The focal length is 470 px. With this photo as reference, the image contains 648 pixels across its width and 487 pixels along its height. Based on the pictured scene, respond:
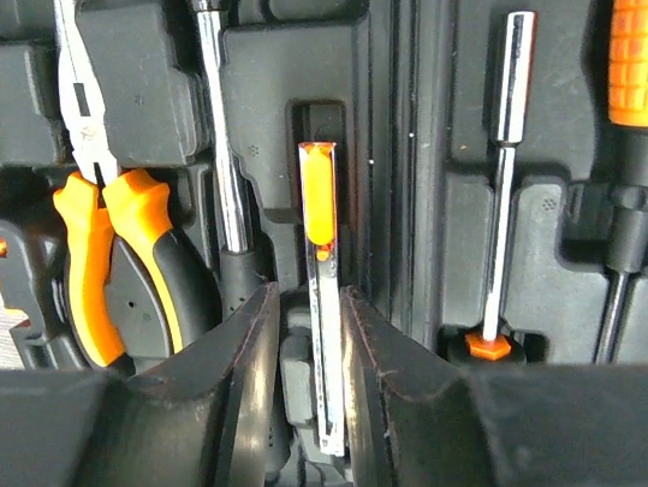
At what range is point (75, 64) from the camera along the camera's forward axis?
0.485 ft

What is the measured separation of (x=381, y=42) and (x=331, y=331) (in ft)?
0.31

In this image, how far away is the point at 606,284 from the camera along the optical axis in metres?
0.14

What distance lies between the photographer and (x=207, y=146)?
153mm

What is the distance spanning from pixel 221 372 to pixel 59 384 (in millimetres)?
47

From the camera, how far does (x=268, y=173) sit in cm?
14.4

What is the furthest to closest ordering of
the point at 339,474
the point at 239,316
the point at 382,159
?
the point at 339,474 → the point at 382,159 → the point at 239,316

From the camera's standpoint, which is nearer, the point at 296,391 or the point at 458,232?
the point at 458,232

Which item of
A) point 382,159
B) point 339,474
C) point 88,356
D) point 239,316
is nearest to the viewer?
point 239,316

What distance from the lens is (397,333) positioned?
0.10m

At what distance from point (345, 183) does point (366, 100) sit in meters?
0.03

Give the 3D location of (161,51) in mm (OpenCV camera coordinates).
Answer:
(-48, -57, 137)

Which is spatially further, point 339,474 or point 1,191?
point 339,474

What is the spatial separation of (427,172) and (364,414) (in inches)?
3.01

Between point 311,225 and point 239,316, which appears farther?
point 311,225

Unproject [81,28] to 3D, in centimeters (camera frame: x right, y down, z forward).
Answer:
(-7.3, -6.4, 13.7)

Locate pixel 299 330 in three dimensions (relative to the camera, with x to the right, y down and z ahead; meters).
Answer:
(-0.009, 0.032, 0.173)

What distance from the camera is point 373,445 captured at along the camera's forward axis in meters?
0.07

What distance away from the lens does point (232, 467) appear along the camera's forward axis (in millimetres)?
70

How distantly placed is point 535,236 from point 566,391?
0.12 meters

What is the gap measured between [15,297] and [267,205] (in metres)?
0.11

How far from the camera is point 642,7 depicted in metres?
0.11

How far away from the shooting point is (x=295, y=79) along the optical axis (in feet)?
0.43
